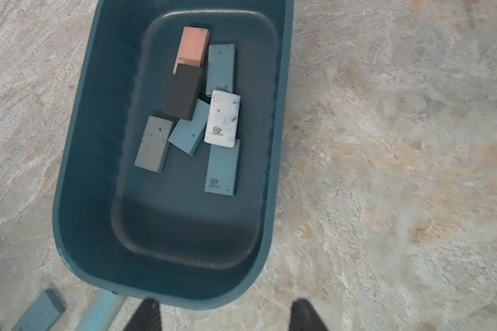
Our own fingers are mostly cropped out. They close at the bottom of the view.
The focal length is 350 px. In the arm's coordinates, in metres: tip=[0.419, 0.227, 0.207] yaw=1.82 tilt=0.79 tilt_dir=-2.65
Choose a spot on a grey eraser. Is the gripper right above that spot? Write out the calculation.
Grey eraser: pixel (152, 150)
Where the gripper would land: (284, 265)
Error right in the image ≈ -0.112 m
Error up in the image ≈ 0.087 m
Image right, in the arm's axes = (cos(yaw), sin(yaw)) = (cos(1.82), sin(1.82)) = (-0.247, 0.969)
Image up, in the arm's axes = (-sin(yaw), cos(yaw)) = (-0.969, -0.247)
Move = error right · image right + error up · image up = -0.112 · (-0.247, 0.969) + 0.087 · (-0.969, -0.247) = (-0.057, -0.130) m
Target = tip + move = (0.419, 0.227) + (-0.057, -0.130) = (0.362, 0.097) m
Distance to move = √((-0.057)² + (-0.130)²) = 0.142 m
Lined up (within 0.02 m)? 0.142 ≥ 0.02, so no
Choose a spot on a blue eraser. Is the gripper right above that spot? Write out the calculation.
Blue eraser: pixel (46, 310)
Where the gripper would land: (284, 265)
Error right in the image ≈ -0.205 m
Error up in the image ≈ -0.039 m
Image right, in the arm's axes = (cos(yaw), sin(yaw)) = (cos(1.82), sin(1.82)) = (-0.247, 0.969)
Image up, in the arm's axes = (-sin(yaw), cos(yaw)) = (-0.969, -0.247)
Move = error right · image right + error up · image up = -0.205 · (-0.247, 0.969) + (-0.039) · (-0.969, -0.247) = (0.088, -0.189) m
Target = tip + move = (0.419, 0.227) + (0.088, -0.189) = (0.507, 0.038) m
Distance to move = √(0.088² + (-0.189)²) = 0.208 m
Lined up (within 0.02 m)? 0.208 ≥ 0.02, so no
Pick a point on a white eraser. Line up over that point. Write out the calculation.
White eraser: pixel (224, 107)
Where the gripper would land: (284, 265)
Error right in the image ≈ -0.044 m
Error up in the image ≈ 0.118 m
Image right, in the arm's axes = (cos(yaw), sin(yaw)) = (cos(1.82), sin(1.82)) = (-0.247, 0.969)
Image up, in the arm's axes = (-sin(yaw), cos(yaw)) = (-0.969, -0.247)
Move = error right · image right + error up · image up = -0.044 · (-0.247, 0.969) + 0.118 · (-0.969, -0.247) = (-0.103, -0.072) m
Target = tip + move = (0.419, 0.227) + (-0.103, -0.072) = (0.316, 0.155) m
Distance to move = √((-0.103)² + (-0.072)²) = 0.126 m
Already lined up (within 0.02 m)? 0.126 ≥ 0.02, so no
